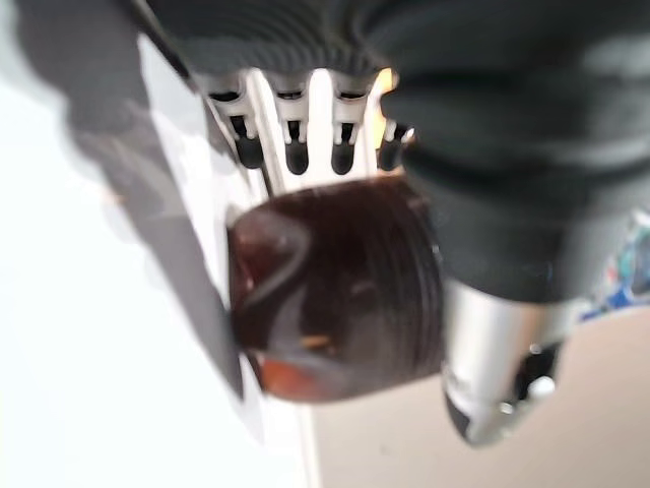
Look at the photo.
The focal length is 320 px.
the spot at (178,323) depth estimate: 6 centimetres
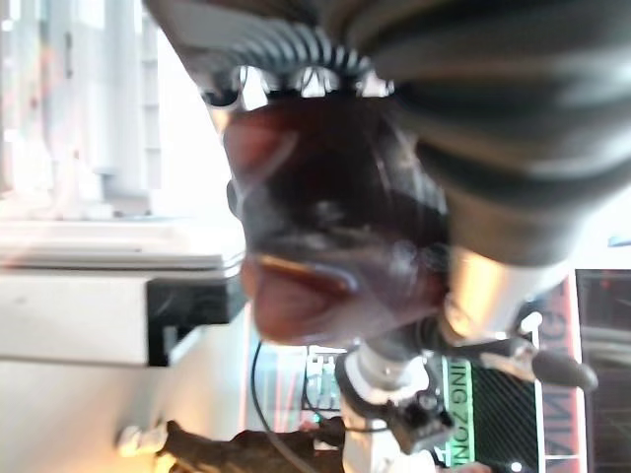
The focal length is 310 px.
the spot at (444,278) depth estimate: 9 centimetres
